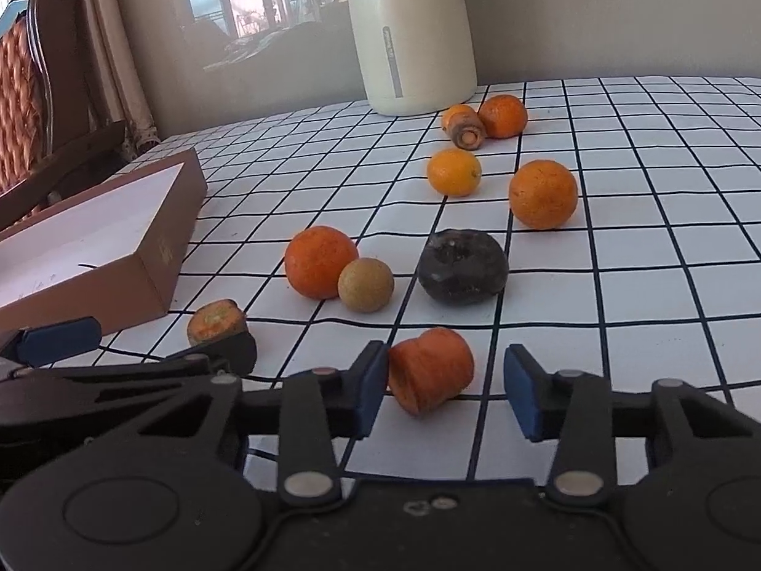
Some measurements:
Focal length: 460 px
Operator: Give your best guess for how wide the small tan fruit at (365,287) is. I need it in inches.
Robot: 1.1 in
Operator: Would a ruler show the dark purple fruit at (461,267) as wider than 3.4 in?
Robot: no
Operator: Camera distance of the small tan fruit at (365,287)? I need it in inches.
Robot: Somewhere near 8.5 in.
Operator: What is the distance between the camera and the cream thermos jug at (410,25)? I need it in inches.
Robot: 17.5 in from the camera.
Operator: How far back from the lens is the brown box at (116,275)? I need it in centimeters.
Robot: Estimated at 22.4 cm.
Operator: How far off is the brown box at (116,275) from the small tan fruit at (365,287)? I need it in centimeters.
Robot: ~16.0 cm
